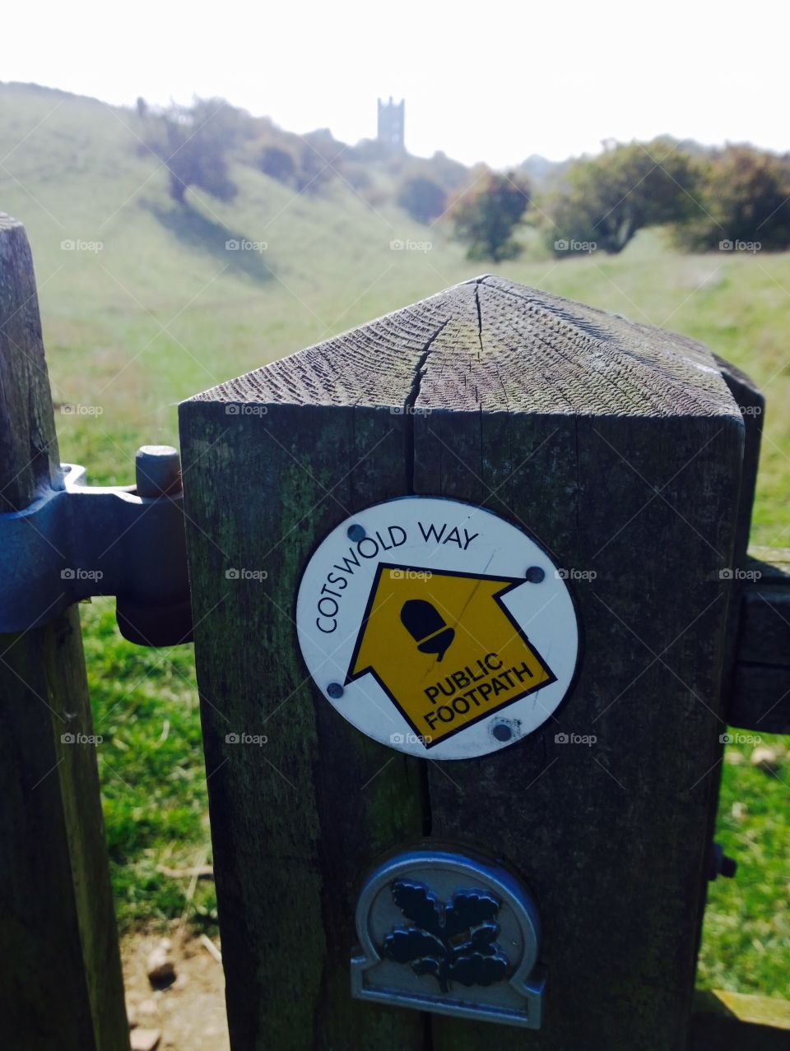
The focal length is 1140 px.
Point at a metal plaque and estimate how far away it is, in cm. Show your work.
Pixel: (448, 938)
Edges: (360, 896), (543, 983)
Size in the image = √((543 − 360)² + (983 − 896)²) = 203 px
Physical size ≈ 5.6 cm
Distance from the camera = focal length × physical size / size in the image = 1140 × 5.6 / 203 = 31.4 cm
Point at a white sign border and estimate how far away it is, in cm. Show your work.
Pixel: (445, 555)
Edges: (299, 585), (579, 650)
Size in the image = √((579 − 299)² + (650 − 585)²) = 287 px
Physical size ≈ 7.6 cm
Distance from the camera = focal length × physical size / size in the image = 1140 × 7.6 / 287 = 30.2 cm
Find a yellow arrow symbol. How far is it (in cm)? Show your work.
Pixel: (445, 647)
Edges: (367, 608), (532, 692)
Size in the image = √((532 − 367)² + (692 − 608)²) = 185 px
Physical size ≈ 4.9 cm
Distance from the camera = focal length × physical size / size in the image = 1140 × 4.9 / 185 = 30.2 cm
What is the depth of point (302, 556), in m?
0.305
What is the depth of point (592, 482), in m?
0.286
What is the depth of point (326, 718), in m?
0.314
